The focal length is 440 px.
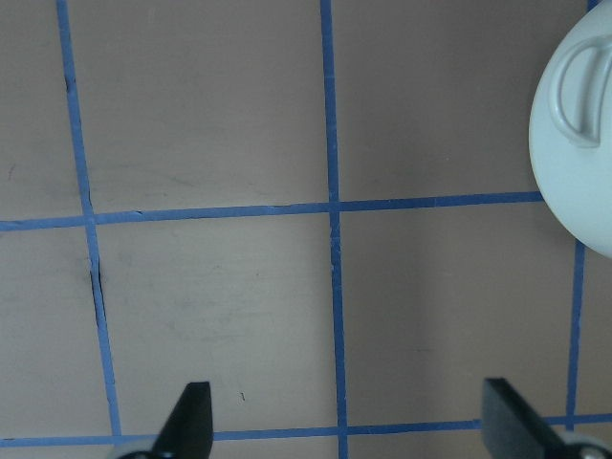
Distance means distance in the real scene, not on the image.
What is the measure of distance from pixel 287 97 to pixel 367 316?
22.9cm

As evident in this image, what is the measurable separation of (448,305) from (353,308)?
0.312 feet

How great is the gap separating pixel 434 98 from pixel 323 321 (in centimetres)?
24.1

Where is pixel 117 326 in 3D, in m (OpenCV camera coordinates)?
(-0.197, 0.100, 0.452)

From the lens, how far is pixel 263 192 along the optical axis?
1.405ft

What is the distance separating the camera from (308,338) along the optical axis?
45.2 centimetres

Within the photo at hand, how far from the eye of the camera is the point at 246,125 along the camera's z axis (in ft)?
1.372

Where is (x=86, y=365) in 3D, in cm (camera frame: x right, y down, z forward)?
(-23.2, 14.3, 45.9)

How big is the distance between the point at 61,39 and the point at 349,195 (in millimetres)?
304

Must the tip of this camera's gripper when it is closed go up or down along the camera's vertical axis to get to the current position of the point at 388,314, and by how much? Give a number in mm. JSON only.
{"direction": "down", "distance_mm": 28}

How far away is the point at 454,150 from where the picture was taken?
420 millimetres

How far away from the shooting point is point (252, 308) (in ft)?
1.467

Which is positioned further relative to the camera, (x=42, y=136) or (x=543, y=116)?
(x=42, y=136)

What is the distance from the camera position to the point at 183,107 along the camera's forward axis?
0.416m

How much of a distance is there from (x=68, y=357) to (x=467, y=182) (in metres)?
0.440

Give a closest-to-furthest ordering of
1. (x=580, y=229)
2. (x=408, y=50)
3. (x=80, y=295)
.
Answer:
(x=580, y=229), (x=408, y=50), (x=80, y=295)

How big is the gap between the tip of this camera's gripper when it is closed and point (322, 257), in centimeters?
27.9

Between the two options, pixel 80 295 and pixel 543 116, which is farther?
pixel 80 295

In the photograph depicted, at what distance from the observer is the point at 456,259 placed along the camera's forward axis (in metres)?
0.437

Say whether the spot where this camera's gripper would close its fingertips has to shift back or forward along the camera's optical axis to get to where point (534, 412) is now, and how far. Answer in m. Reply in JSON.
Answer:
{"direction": "back", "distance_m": 0.040}

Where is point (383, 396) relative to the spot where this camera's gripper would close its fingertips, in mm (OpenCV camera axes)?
(65, 117, 301)

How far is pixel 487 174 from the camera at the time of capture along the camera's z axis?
1.390 ft

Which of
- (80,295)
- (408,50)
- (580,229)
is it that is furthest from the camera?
(80,295)

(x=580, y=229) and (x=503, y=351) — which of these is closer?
(x=580, y=229)

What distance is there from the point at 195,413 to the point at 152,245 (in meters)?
0.337

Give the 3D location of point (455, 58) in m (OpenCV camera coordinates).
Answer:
(0.134, -0.157, 0.407)

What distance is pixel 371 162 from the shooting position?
1.387ft
